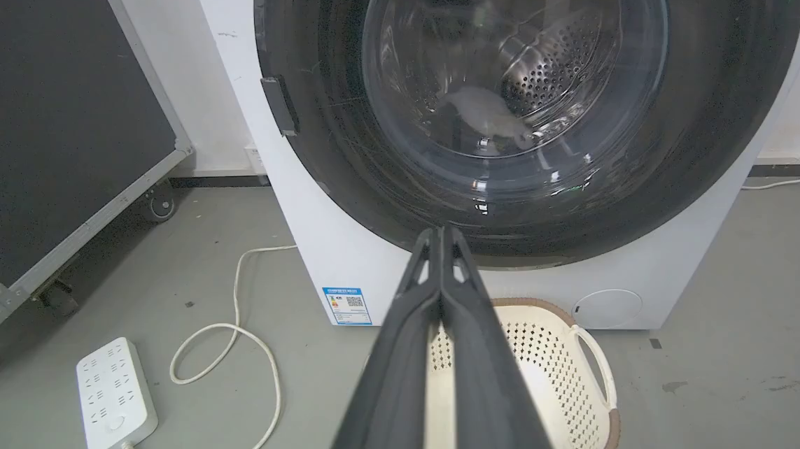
Input: Any idea how wide the white power strip seen at <116, 402> is (inches)? No need to be exact. Write numbers in words.
Output: Four inches
Input: The white washing machine or the cream perforated basket seen at <577, 411>: which one is farther away from the camera?
Output: The cream perforated basket
Input: Please tell me the depth of the white power strip seen at <116, 402> as seen from the camera. In inches, please. No need to be exact. Write numbers in words.
Output: Twenty-two inches
